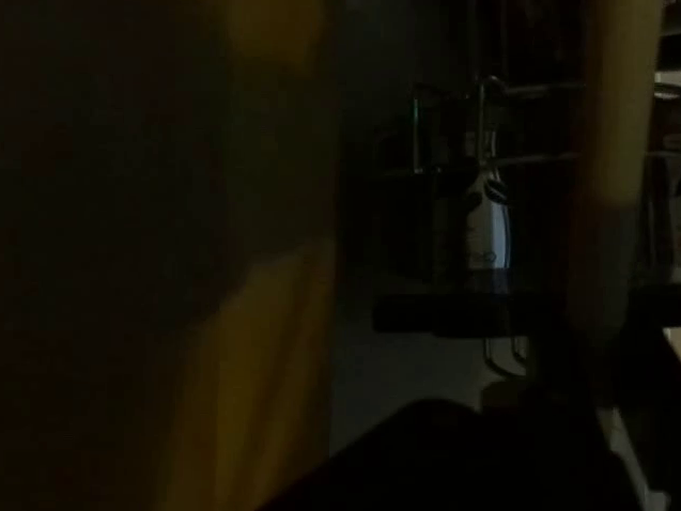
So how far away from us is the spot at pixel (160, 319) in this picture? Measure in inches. I'd estimate 7.0 inches.
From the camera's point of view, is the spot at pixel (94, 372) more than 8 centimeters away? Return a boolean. true
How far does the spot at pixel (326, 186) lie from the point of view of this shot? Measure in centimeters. Depth: 22.0 centimeters.
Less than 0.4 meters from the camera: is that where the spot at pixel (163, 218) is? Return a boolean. true
